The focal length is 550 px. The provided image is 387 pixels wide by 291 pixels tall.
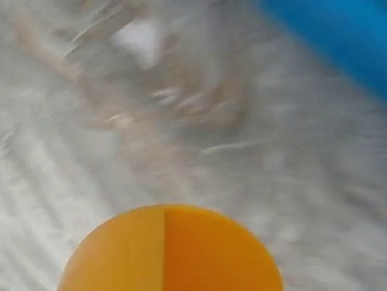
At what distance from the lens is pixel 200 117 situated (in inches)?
9.30

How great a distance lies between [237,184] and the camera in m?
0.236

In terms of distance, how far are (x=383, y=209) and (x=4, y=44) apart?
17.9cm

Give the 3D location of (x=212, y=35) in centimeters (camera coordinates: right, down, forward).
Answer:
(0.8, -4.8, 23.9)

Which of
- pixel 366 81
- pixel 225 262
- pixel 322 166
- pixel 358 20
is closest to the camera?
pixel 225 262

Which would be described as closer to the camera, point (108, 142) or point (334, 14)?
point (334, 14)

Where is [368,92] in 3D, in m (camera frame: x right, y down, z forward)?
(0.077, -0.023, 0.244)

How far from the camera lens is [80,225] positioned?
0.228m

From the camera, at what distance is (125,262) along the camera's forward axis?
7.3 cm

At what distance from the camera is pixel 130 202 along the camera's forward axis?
23.1cm

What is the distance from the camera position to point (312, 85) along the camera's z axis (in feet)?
0.794

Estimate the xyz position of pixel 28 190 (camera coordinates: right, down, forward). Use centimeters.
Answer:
(-7.0, 1.9, 22.7)

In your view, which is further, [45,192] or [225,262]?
[45,192]

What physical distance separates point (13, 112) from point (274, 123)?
4.46 inches

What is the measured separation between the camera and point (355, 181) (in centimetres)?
24.1

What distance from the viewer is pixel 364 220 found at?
24.0 cm

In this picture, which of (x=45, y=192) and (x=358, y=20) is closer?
(x=358, y=20)

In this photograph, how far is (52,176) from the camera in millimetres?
229

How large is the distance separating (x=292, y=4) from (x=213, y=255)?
0.146 metres

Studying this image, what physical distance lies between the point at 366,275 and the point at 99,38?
15.4cm

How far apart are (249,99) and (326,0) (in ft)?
0.203

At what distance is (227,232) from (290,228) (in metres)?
0.157

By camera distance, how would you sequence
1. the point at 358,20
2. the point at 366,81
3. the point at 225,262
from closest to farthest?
the point at 225,262, the point at 358,20, the point at 366,81
